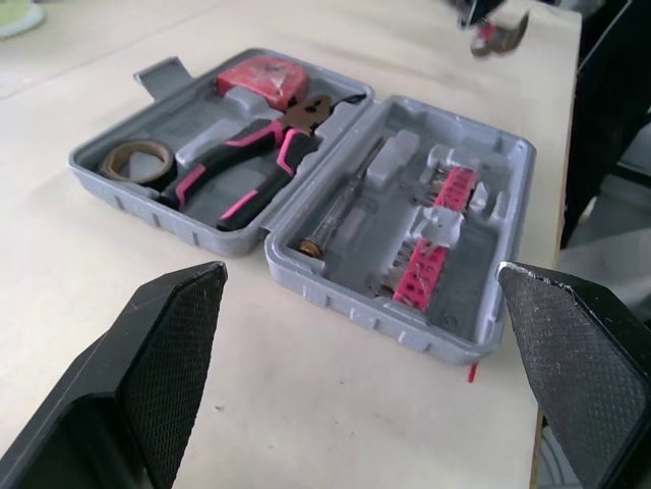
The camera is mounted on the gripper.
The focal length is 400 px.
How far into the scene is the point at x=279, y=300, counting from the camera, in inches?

7.9 inches

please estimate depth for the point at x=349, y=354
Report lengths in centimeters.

18.8 centimeters

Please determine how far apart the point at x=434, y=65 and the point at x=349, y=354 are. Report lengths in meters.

0.339 meters

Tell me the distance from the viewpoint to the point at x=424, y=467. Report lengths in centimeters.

16.0 centimeters

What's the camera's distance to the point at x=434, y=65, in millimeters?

411 millimeters

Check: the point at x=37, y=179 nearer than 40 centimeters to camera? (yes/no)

yes

